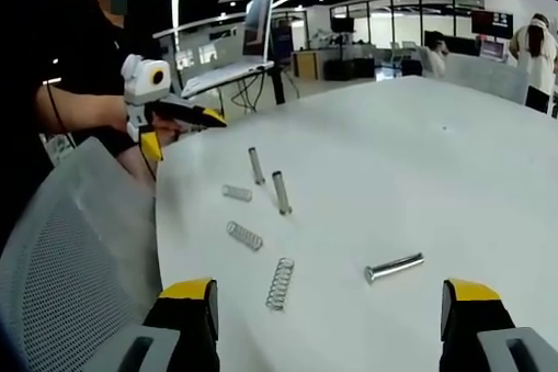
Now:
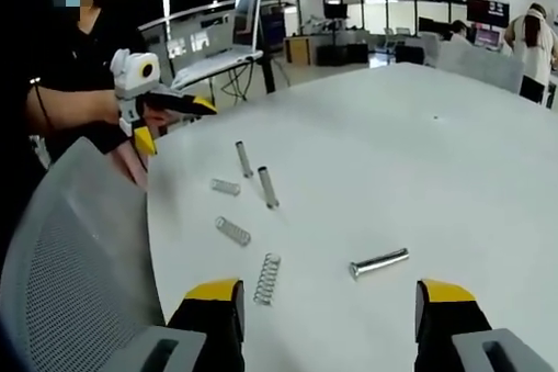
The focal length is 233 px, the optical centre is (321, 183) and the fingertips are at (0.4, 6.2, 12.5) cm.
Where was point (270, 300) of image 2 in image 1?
[282, 304]
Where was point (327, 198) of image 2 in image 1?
[340, 204]
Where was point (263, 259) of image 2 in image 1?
[276, 264]
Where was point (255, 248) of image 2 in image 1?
[268, 253]
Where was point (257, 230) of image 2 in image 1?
[269, 236]
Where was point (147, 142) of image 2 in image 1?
[154, 147]
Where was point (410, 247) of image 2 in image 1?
[424, 251]
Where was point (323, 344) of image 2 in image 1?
[338, 348]
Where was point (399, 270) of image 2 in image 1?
[413, 275]
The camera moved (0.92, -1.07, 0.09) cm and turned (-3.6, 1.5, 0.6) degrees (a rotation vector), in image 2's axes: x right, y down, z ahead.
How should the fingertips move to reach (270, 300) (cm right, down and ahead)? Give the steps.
Same point in image 1: (282, 304)
Lens distortion: significant, but it mostly cancels in the depth
With the camera's turn undone = (282, 304) rotated by (3.6, -1.5, -0.6) degrees = (278, 287)
Parallax in y = 287 − 300 = -13 px
Pixels from centre = 287 − 183 = 104 px
Depth = (focal length × move down − pixels from centre × move ahead) ÷ parallax = (233 × (-1.07) − 104 × 0.09) ÷ (-13) = (-249.31 − 9.36) ÷ (-13) = -258.67 ÷ (-13) = 19.9 cm
Right of the camera ≈ -4.9 cm
Down from the camera ≈ 11.2 cm
Offset = (right, down, depth) − fingertips = (-4.9, 11.2, 19.9) − (0.4, 6.2, 12.5) = (-5.3, 5.0, 7.4) cm
Would closing now pinch that exact spot? no
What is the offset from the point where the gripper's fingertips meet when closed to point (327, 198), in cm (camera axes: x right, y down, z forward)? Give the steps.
Same point in image 1: (340, 204)
Lens distortion: small
With the camera's turn undone = (340, 204) rotated by (3.6, -1.5, -0.6) degrees = (334, 189)
Parallax in y = 189 − 198 = -9 px, too small to triangulate
Depth by eye ≈ 30.4 cm
Right of the camera = (x − centre x) × depth ÷ focal length = (327 − 321) × 30.4 ÷ 233 = 0.8 cm
Down from the camera = (y − centre y) × depth ÷ focal length = (198 − 183) × 30.4 ÷ 233 = 2.0 cm
Offset = (right, down, depth) − fingertips = (0.8, 2.0, 30.4) − (0.4, 6.2, 12.5) = (0.4, -4.2, 17.9) cm
Would closing now pinch that exact spot? no
